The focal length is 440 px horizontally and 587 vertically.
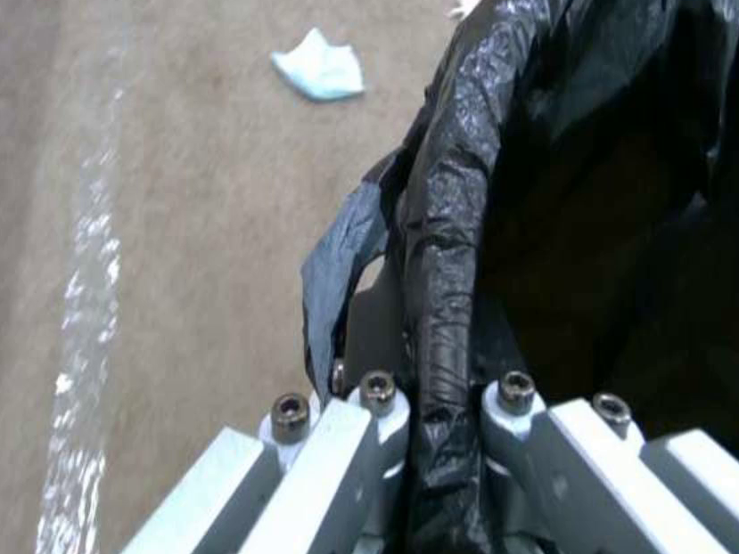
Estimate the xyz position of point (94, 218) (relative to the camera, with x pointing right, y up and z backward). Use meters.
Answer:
(-0.319, 0.051, -0.510)

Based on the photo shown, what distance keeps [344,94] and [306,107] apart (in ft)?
0.21

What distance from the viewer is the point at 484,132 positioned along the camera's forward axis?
0.11 meters

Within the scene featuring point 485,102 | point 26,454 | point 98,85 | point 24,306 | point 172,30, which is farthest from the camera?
point 172,30

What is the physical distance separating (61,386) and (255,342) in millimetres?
191

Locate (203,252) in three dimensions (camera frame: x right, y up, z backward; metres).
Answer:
(-0.199, 0.022, -0.529)

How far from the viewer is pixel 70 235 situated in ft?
1.63

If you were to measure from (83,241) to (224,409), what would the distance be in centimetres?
21.9

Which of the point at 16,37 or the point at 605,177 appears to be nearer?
the point at 605,177

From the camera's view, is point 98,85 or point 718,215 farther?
point 98,85

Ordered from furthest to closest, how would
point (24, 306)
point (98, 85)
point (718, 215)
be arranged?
point (98, 85)
point (24, 306)
point (718, 215)

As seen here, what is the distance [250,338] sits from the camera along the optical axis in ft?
1.66

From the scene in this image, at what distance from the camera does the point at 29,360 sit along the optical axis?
0.44 meters

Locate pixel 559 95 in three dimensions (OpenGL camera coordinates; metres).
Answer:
(0.065, 0.046, -0.147)

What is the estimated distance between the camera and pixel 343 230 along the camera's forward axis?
0.472ft

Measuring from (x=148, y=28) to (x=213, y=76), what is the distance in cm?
10.9

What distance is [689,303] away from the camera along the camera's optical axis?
189mm

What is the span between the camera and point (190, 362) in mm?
478

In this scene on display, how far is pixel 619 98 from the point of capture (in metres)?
0.15

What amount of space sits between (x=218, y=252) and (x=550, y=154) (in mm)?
450

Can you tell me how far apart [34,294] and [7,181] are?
0.12 metres

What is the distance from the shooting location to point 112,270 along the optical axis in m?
0.49

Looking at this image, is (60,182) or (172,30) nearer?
(60,182)
